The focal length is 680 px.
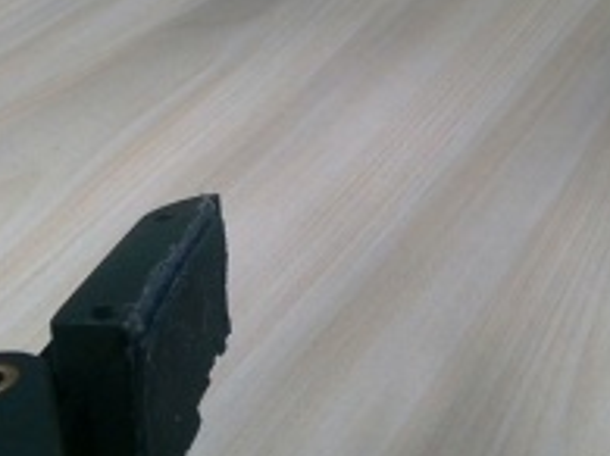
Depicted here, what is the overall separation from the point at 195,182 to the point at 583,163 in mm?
121

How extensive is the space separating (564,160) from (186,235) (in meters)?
0.155

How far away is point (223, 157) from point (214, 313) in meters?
0.122

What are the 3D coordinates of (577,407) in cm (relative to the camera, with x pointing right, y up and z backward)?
(6.7, -4.4, -16.2)

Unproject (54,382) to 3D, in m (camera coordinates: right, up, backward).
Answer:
(-0.024, -0.015, -0.070)

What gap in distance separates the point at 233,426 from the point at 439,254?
7.2 cm

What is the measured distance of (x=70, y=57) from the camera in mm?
244

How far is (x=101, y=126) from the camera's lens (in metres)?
0.223

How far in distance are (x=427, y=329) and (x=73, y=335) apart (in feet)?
0.395

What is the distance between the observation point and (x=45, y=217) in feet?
0.664

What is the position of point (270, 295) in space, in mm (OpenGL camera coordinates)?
(-9, -18, -184)

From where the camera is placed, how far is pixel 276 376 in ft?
0.559

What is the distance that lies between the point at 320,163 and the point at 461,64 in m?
0.069

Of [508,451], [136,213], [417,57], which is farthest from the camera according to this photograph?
[417,57]

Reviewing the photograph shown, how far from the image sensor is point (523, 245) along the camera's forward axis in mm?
190

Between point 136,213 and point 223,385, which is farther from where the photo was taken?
point 136,213

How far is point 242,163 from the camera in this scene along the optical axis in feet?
0.695

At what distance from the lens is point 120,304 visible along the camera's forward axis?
7.3cm

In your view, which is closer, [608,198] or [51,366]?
[51,366]

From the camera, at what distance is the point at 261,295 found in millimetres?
185

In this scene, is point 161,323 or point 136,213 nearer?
point 161,323

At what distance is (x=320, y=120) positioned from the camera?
22.2cm

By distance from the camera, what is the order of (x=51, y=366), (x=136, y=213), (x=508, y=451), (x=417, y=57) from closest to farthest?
(x=51, y=366), (x=508, y=451), (x=136, y=213), (x=417, y=57)
